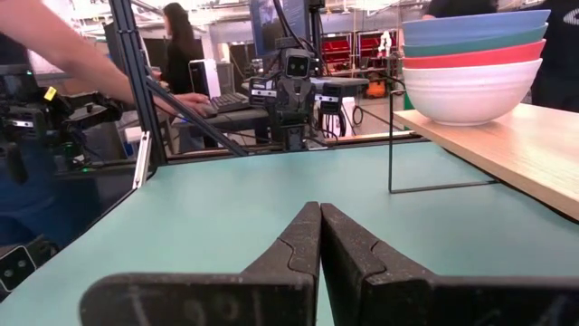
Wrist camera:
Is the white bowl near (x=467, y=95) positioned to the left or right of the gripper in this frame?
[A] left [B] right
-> [B]
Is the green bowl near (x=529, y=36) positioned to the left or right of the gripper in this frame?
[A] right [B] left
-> [A]
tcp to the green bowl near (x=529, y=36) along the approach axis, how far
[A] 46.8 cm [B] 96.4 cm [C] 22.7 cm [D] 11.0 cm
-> [C]
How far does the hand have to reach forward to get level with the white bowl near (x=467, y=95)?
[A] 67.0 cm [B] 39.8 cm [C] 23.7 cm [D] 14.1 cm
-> [C]
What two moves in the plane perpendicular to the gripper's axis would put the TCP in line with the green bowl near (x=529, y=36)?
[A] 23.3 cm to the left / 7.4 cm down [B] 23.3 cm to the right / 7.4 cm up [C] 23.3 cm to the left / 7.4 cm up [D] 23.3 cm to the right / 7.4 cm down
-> [B]
